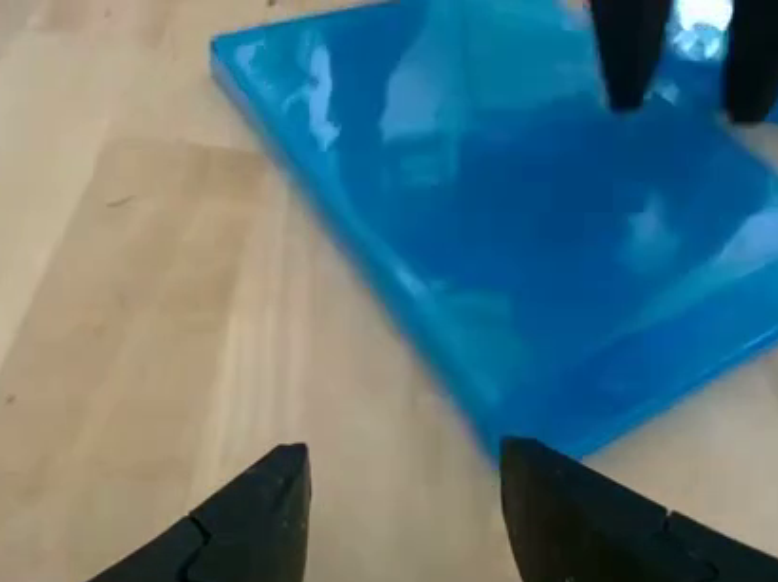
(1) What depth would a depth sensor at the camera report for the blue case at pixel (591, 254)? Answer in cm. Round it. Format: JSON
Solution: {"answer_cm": 17}
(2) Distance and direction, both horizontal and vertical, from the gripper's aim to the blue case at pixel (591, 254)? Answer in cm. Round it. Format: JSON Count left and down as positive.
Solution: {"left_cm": -6, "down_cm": -2}
